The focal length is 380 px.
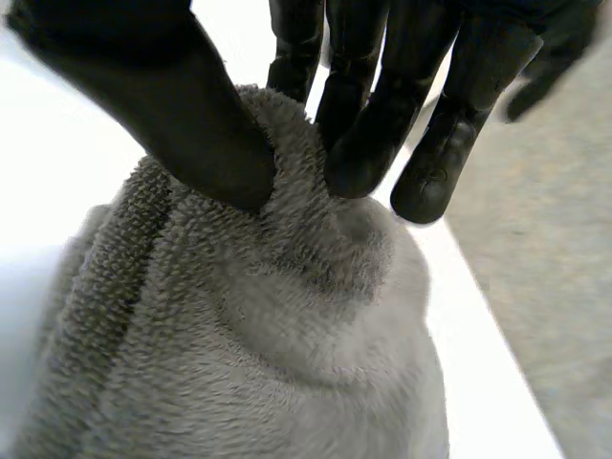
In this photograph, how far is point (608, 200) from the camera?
0.564 m

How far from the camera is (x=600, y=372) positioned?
0.518m

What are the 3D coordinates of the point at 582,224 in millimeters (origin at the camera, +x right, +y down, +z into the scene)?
(435, -3, 578)

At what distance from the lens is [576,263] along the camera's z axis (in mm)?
572

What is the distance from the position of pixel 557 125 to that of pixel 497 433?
1.699ft

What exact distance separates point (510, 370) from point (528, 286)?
0.144 meters

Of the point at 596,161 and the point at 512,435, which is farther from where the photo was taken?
the point at 596,161

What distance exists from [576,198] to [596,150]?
3.22 inches

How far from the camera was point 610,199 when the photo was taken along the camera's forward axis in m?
0.563

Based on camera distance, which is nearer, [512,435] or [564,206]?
[512,435]

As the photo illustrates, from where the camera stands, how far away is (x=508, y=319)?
24.30 inches

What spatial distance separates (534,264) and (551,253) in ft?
0.098

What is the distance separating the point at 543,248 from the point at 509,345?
0.168 meters

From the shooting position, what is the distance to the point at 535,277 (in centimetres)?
60.4

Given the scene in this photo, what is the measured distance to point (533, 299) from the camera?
59.9 cm

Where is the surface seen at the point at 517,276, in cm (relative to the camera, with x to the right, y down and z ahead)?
(35.9, 8.4, 62.4)

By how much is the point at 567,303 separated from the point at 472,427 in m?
0.310

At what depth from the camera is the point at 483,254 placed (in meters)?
0.675

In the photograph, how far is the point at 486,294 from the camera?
25.65 inches

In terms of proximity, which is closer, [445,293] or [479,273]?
[445,293]

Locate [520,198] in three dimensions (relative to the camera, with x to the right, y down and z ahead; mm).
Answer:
(381, -49, 654)
